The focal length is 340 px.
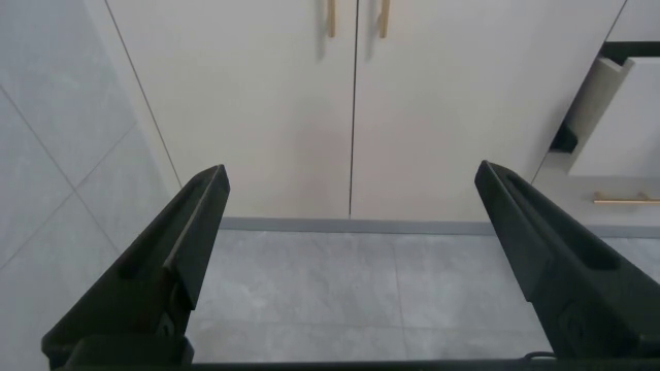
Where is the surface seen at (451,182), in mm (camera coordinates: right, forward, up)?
(283, 767, 11)

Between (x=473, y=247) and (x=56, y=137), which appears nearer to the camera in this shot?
(x=56, y=137)

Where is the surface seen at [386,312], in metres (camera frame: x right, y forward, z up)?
(0.140, 0.802, -0.302)

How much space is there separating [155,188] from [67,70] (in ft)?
1.009

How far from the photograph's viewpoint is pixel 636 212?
822mm

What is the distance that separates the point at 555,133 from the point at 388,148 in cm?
33.4

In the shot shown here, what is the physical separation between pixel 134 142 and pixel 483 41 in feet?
2.191

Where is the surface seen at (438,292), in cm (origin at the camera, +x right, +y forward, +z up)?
(27.8, 83.5, -26.3)

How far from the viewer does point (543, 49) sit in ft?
1.806

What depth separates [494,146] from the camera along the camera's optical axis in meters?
0.692

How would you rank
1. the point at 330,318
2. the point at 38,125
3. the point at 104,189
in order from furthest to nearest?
1. the point at 330,318
2. the point at 104,189
3. the point at 38,125

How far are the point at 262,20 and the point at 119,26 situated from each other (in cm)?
24.0

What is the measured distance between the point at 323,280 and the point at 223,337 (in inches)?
10.72

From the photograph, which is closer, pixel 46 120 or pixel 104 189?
pixel 46 120

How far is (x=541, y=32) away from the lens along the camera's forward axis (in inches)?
20.93

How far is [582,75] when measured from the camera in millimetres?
578

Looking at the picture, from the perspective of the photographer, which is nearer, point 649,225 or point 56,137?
point 56,137

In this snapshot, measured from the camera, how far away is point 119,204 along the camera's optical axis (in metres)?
0.609

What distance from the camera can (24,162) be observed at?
1.370ft

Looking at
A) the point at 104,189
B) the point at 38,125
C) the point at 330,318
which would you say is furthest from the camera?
the point at 330,318

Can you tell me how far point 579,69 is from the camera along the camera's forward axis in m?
0.572

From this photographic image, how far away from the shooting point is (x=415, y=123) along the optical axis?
0.659m

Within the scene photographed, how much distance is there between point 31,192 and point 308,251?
0.626 m
